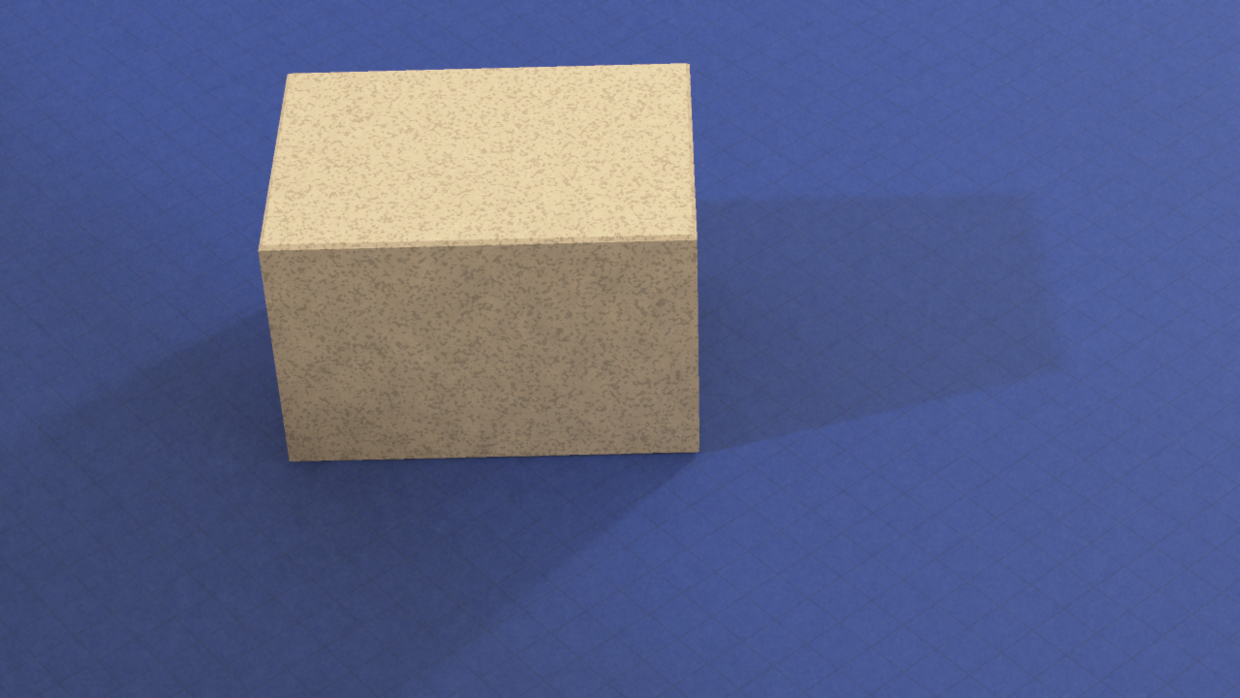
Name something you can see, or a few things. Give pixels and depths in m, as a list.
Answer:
- box [484,263]: 0.502 m

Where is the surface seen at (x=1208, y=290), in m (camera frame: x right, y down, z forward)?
(0.128, -0.013, 0.570)

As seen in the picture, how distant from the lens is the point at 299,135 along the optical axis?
527 millimetres

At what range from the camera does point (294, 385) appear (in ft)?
1.71

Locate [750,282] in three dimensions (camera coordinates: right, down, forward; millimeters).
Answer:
(29, -15, 577)

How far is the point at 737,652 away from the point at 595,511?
0.156 feet

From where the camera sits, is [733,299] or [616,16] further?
[616,16]

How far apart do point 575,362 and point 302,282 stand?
5.6cm

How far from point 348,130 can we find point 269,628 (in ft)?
0.34

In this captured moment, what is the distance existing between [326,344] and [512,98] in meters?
0.07

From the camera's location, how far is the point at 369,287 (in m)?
0.51

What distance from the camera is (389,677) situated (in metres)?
0.49

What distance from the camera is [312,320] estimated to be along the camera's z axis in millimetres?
511

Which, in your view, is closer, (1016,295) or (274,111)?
(1016,295)

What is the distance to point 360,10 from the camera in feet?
2.18

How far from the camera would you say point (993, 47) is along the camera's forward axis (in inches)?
25.39

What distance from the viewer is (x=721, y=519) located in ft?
1.71

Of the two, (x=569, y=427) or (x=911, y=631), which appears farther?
(x=569, y=427)
